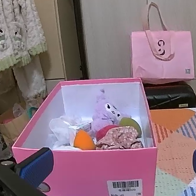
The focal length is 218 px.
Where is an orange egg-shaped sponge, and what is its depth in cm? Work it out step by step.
Position in the image: (83, 141)
Endpoints: (74, 137), (94, 145)
Size in pixels = √((94 − 74)² + (145 − 137)²) = 22 px
True size ≈ 3.9 cm
Distance = focal length × true size ÷ size in pixels = 218 × 3.9 ÷ 22 = 38.6 cm
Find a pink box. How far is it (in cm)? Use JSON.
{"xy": [89, 173], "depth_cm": 27.9}
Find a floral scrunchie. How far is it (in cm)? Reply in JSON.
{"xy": [120, 139], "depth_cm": 38.1}
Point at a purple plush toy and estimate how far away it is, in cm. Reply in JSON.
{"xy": [105, 111], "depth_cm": 49.4}
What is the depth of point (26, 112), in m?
1.089
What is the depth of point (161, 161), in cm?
39.7
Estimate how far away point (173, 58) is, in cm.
104.4
